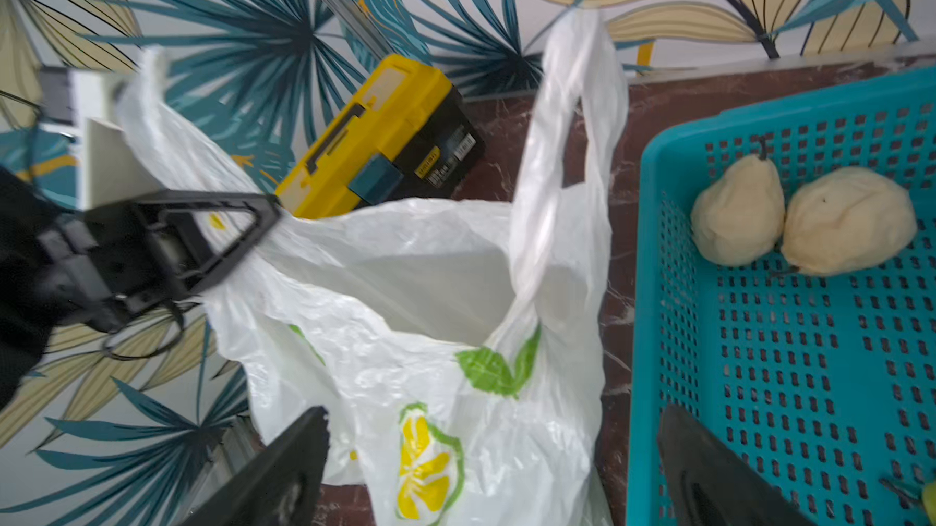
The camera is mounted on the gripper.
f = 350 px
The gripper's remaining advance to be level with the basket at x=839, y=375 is 127 millimeters.
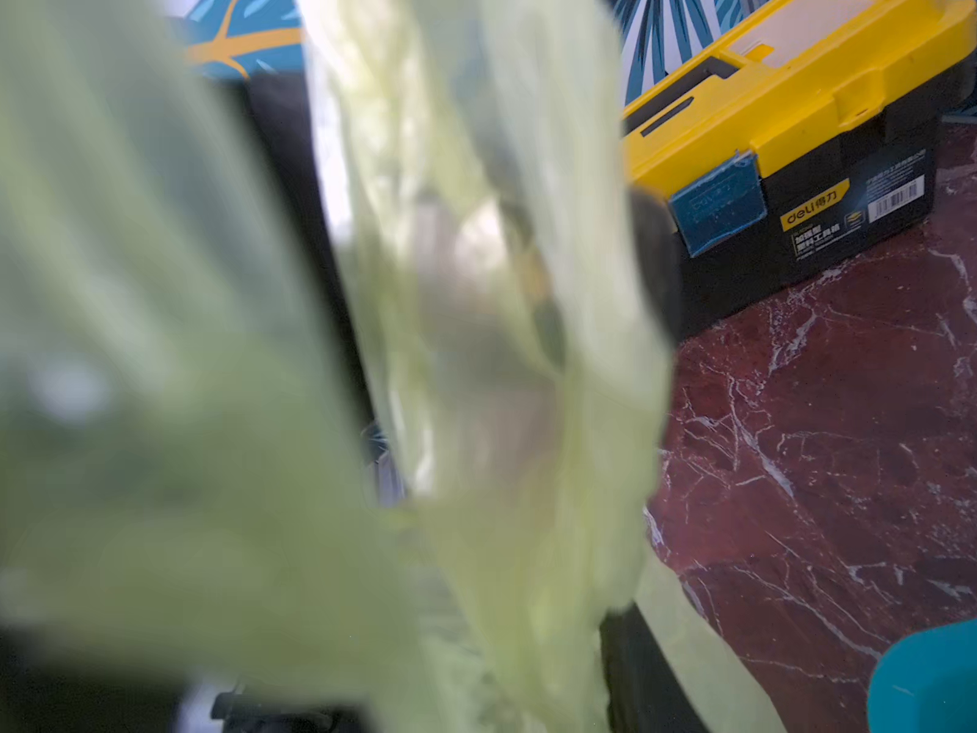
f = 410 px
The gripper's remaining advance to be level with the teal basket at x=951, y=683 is 23 millimeters.
